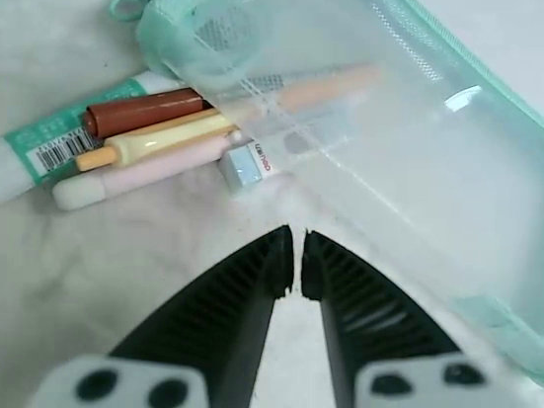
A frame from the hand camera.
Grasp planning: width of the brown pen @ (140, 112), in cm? 1.1
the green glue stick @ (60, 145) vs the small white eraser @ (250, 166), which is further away small white eraser
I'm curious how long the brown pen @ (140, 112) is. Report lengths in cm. 4.0
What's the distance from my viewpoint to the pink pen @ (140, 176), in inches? 6.1
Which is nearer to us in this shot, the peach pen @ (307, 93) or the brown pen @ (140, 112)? brown pen
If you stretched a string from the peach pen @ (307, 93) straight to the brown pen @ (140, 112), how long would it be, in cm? 8.3
